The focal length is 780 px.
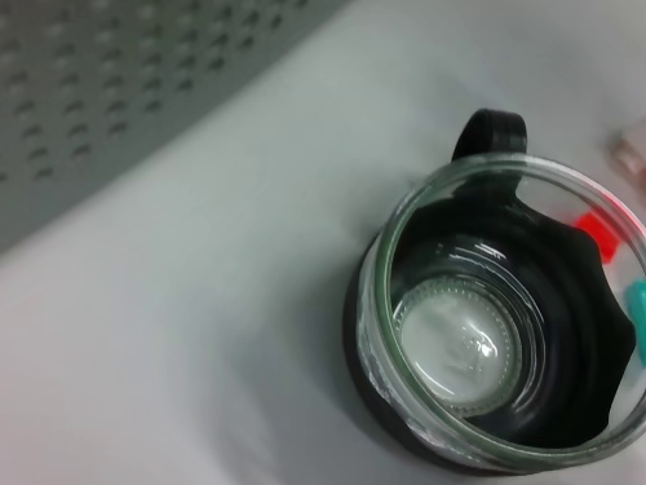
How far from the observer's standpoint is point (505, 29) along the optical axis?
0.268 m

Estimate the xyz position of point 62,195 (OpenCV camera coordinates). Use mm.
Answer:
(-66, -12, 197)

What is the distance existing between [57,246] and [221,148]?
5.5 centimetres

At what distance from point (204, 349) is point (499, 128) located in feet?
0.318

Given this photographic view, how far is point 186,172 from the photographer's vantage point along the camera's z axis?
0.225 metres

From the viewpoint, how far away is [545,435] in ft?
0.673

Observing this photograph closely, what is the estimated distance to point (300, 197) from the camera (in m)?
0.230

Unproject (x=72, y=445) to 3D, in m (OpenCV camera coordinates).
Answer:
(-0.062, 0.051, 0.194)

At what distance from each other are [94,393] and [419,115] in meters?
0.128

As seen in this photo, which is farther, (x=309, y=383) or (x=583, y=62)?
(x=583, y=62)

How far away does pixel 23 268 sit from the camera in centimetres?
20.6

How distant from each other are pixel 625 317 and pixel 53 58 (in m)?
0.150

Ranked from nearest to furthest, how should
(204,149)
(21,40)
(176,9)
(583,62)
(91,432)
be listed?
1. (21,40)
2. (176,9)
3. (91,432)
4. (204,149)
5. (583,62)

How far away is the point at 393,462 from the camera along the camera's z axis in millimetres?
210

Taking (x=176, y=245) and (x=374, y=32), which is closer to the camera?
(x=176, y=245)

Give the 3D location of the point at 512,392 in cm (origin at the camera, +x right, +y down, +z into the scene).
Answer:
(5.2, 4.1, 21.9)

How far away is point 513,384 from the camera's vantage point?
22.0cm

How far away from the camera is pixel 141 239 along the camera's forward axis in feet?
0.707

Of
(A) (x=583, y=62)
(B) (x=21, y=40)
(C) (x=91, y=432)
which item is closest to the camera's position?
(B) (x=21, y=40)

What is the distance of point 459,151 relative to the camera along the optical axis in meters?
0.230

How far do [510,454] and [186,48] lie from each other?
0.115 meters

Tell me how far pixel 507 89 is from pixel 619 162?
1.66 inches

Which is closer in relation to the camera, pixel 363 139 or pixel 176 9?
pixel 176 9
